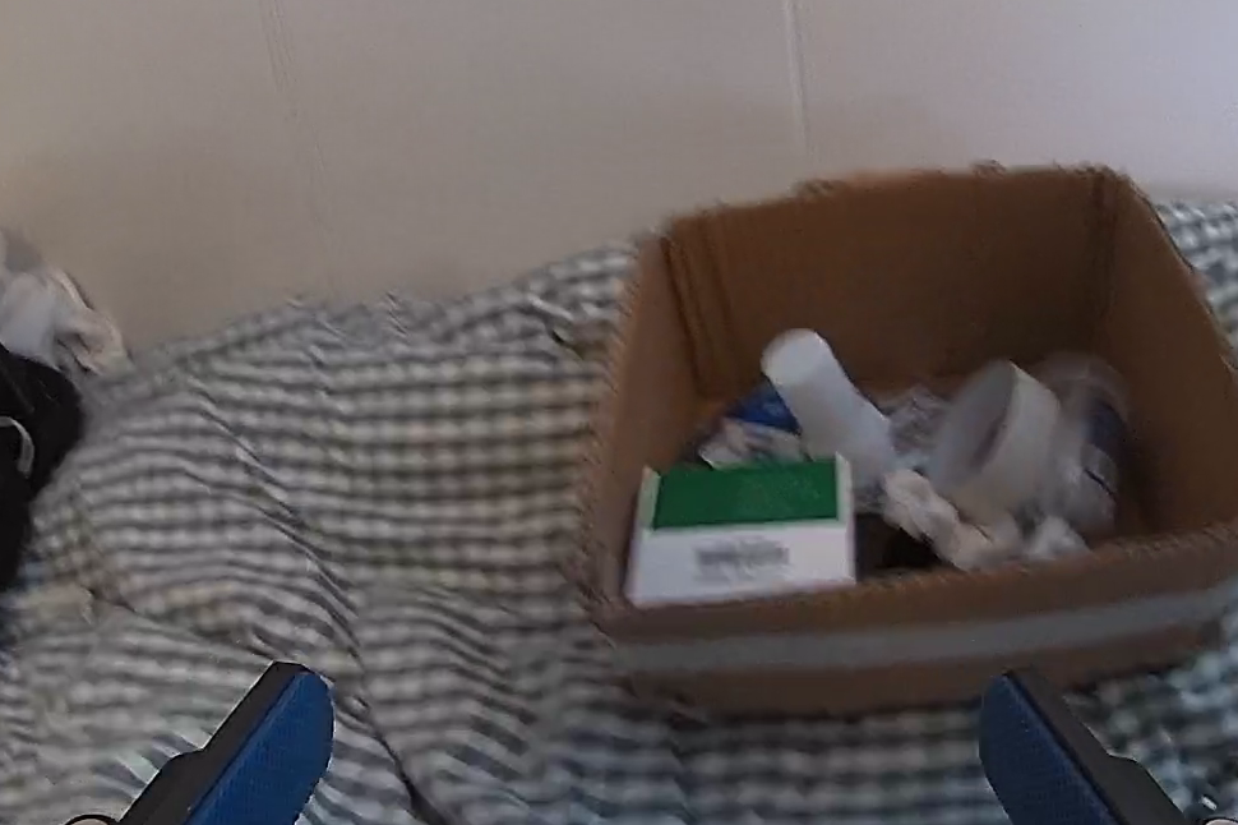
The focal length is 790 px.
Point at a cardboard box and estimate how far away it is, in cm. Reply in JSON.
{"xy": [927, 277], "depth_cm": 39.5}
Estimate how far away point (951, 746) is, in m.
0.312
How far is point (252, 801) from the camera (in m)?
0.081
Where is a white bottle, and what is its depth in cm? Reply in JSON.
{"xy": [799, 364], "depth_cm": 33.7}
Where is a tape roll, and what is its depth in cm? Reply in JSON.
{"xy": [991, 451], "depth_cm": 33.2}
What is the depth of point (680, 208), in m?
0.499
